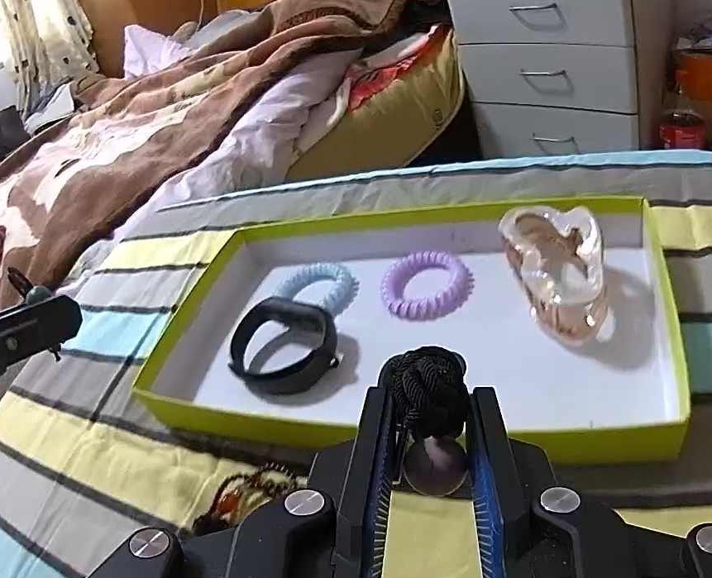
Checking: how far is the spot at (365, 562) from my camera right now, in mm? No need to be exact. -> About 67 millimeters
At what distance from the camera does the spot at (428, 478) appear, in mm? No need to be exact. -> About 103 millimeters
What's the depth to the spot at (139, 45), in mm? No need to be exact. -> About 1820 millimeters
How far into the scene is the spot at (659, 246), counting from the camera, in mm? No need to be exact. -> About 218 millimeters
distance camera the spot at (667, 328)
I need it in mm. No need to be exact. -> About 196 millimeters
